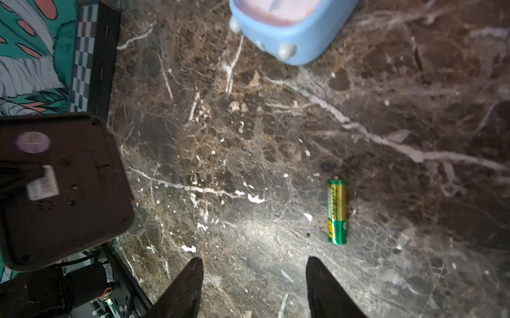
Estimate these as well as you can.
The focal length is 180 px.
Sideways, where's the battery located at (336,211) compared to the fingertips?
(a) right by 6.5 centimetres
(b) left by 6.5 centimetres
a
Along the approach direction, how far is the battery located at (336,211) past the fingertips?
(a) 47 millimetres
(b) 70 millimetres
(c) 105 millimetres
a
